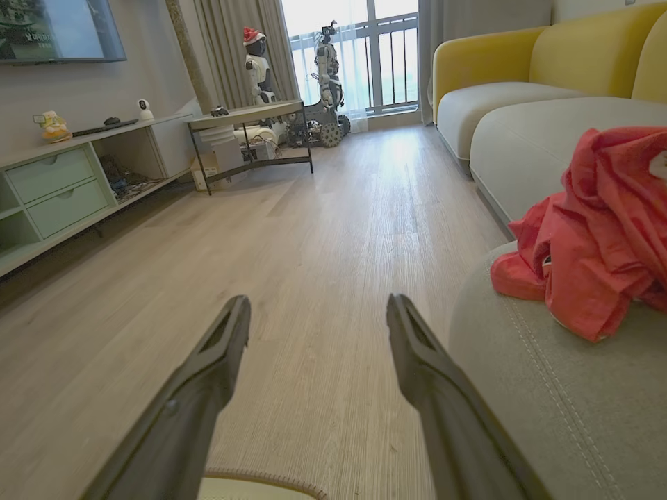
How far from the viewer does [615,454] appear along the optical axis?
22.3 centimetres

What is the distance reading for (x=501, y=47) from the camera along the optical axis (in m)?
2.397

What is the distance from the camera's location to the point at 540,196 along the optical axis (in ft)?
2.742

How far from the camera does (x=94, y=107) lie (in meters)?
2.039

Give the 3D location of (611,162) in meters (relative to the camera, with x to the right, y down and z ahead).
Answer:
(0.219, -0.069, 0.278)

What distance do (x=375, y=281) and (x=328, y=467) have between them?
576mm

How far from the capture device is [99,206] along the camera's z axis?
1608 millimetres

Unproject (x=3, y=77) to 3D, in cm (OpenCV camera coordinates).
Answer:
(-163.8, -85.9, 155.6)

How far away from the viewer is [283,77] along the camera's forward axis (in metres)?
3.355

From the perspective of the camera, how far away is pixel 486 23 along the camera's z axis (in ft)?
9.698

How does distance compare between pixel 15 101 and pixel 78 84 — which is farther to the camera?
pixel 78 84

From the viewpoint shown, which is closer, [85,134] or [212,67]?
[85,134]

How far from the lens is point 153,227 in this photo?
185.5cm

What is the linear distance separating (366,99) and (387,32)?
2.107 feet

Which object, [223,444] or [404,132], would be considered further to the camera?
[404,132]

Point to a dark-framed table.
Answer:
(249, 139)

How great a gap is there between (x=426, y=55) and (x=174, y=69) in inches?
90.00

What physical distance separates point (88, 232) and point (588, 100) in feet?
8.271
